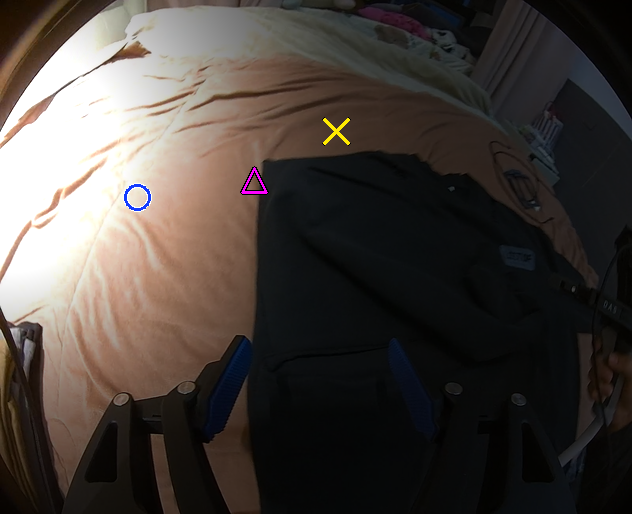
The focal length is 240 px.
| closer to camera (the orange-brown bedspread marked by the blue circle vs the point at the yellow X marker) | the orange-brown bedspread marked by the blue circle |
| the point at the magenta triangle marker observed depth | 27.7 cm |
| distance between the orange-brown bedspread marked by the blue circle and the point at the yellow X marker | 31.6 cm |
